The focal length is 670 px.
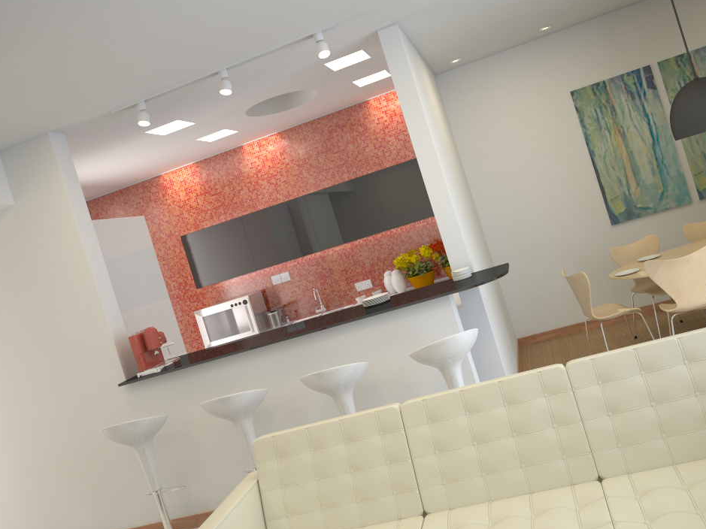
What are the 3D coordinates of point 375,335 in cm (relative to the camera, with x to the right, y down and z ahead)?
(16, 49, 462)

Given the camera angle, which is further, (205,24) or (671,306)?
(671,306)

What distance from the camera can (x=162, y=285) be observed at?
20.6 feet

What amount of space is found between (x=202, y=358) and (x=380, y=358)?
4.49 ft

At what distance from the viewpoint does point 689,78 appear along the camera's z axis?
673 centimetres

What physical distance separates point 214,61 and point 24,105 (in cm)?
126

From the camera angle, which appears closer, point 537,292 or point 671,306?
point 671,306

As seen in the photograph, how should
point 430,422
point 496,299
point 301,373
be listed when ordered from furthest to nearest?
point 496,299
point 301,373
point 430,422

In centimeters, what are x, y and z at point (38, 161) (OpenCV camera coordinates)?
(-240, -79, 510)

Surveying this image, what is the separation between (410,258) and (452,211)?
2.18 meters

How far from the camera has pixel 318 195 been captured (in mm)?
7470

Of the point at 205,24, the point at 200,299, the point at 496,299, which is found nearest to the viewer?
the point at 205,24

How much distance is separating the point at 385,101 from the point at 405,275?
2.01 meters

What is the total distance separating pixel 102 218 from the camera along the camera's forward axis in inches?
337

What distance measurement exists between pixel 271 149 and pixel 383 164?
1.38 m

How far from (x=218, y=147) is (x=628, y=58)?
4622 mm

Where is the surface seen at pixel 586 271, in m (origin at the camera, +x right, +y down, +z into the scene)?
(2.54, 0.08, 7.22)

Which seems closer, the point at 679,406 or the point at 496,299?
the point at 679,406

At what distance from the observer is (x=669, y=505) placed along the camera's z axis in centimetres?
250

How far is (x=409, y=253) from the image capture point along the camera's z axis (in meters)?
7.66

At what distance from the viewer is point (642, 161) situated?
6.93m

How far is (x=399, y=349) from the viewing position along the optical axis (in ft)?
15.1

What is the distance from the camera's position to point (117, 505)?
17.3ft
